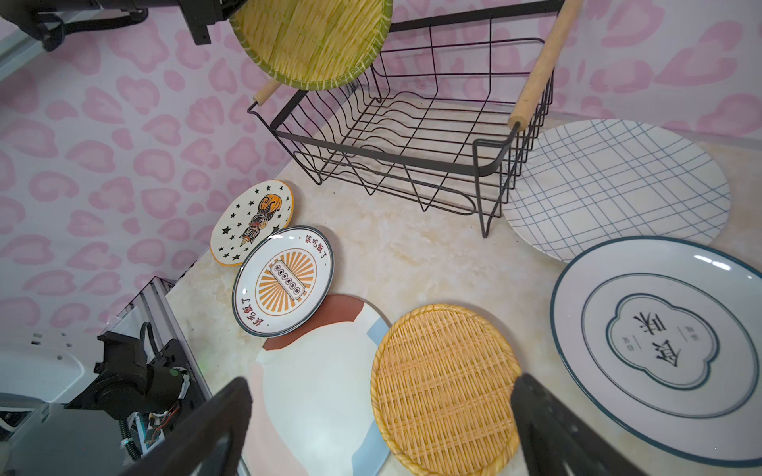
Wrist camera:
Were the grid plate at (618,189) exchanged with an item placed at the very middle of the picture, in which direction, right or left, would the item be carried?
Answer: right
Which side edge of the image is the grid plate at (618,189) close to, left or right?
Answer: right
